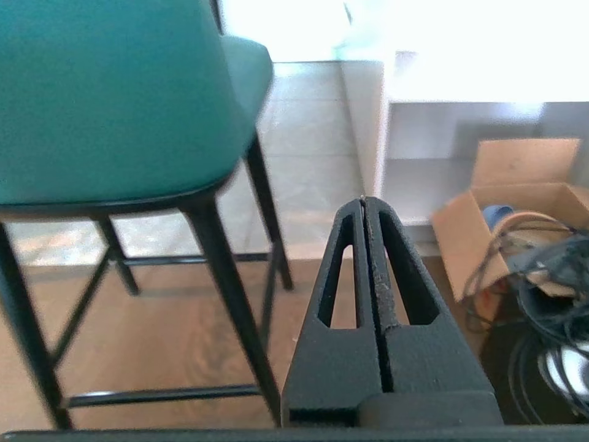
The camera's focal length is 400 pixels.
<question>I'd like to know the distance between the spot at pixel (54, 234) and the spot at pixel (177, 348).
A. 31.6 centimeters
B. 65.0 centimeters</question>
<answer>B</answer>
<question>Can you see whether the spot at pixel (132, 32) or the spot at pixel (496, 257) is farther from the camera?
A. the spot at pixel (132, 32)
B. the spot at pixel (496, 257)</question>
<answer>B</answer>
<question>distance from camera to the spot at pixel (440, 124)?
A. 219.6 centimeters
B. 122.3 centimeters</question>
<answer>B</answer>
<question>Find which of the spot at pixel (54, 234) and the spot at pixel (177, 348) lies farther from the camera.
A. the spot at pixel (54, 234)
B. the spot at pixel (177, 348)</question>
<answer>A</answer>
